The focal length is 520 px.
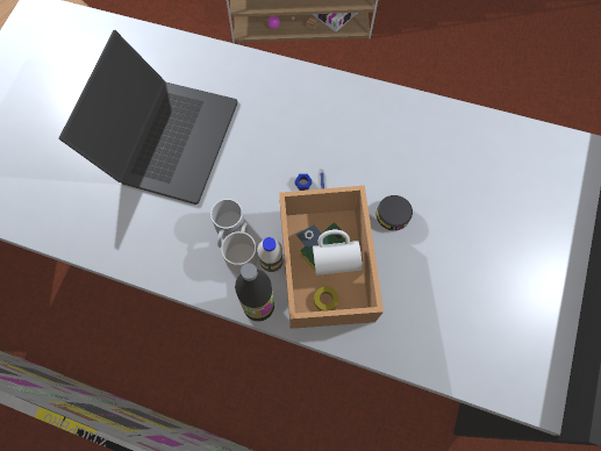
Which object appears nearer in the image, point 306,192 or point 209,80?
point 306,192

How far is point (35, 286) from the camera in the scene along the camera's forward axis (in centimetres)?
203.5

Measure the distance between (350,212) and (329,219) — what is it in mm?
56

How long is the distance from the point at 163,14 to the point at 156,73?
1.319 metres

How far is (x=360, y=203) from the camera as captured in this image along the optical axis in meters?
1.226

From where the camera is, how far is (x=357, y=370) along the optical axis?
76.47 inches

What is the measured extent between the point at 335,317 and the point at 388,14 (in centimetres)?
189.8

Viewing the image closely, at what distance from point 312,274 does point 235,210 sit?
25.4 cm

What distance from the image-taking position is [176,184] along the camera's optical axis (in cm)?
133.8

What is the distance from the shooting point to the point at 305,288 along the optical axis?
4.105 feet

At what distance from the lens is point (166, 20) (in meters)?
2.536

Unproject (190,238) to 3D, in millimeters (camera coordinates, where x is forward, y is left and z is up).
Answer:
(1296, 282, -34)

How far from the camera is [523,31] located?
251.6 centimetres

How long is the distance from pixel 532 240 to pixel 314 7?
1.523 metres

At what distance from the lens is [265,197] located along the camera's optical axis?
1342mm

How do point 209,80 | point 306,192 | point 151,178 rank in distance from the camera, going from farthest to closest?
point 209,80 → point 151,178 → point 306,192

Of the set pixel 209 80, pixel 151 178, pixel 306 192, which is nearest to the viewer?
pixel 306 192

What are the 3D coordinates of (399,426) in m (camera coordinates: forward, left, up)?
(1.874, -0.353, -0.722)

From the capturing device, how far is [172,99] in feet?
4.704

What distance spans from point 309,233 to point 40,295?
135.0 centimetres

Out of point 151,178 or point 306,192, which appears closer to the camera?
point 306,192

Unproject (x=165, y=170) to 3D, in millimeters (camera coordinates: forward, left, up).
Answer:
(1352, 359, 147)
